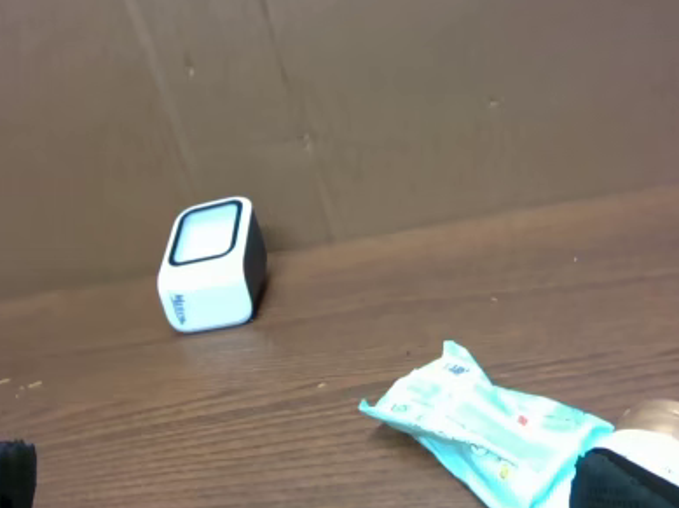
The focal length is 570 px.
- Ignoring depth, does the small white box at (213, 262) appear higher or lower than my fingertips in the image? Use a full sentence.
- The small white box at (213, 262) is higher in the image.
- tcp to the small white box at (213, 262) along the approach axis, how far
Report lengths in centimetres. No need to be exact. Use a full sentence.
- In the gripper's forward direction, the gap from the tips to the small white box at (213, 262) measures 41 centimeters.
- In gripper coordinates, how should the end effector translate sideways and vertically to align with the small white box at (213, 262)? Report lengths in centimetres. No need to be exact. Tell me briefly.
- Shift 9 centimeters left and 15 centimeters down.
